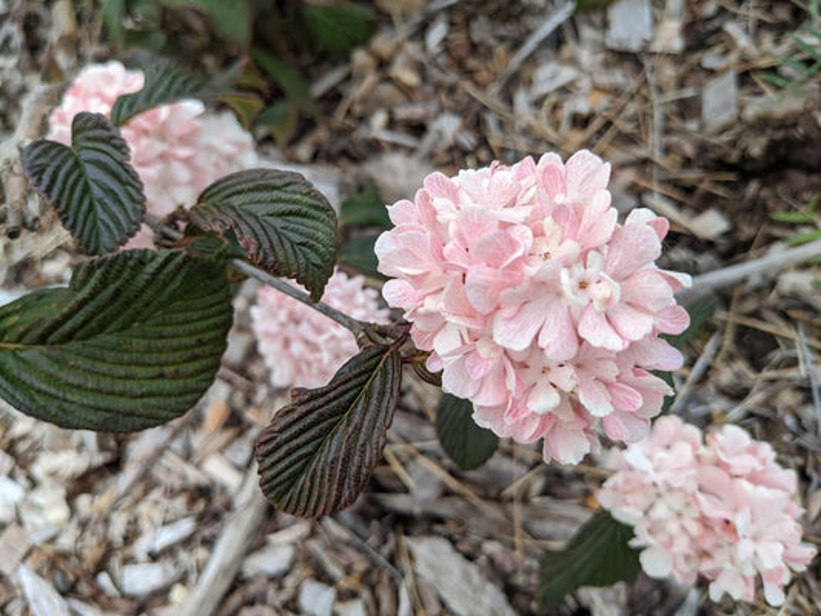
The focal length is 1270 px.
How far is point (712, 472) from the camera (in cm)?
37.1
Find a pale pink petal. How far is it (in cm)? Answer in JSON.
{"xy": [630, 250], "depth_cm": 28.1}
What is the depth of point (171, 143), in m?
0.405
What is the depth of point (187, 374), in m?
0.320
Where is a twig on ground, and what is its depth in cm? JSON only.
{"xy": [697, 371], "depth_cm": 46.7}
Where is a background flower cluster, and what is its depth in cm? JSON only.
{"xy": [709, 508], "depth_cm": 36.2}
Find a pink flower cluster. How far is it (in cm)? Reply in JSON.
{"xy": [536, 299], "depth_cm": 28.1}
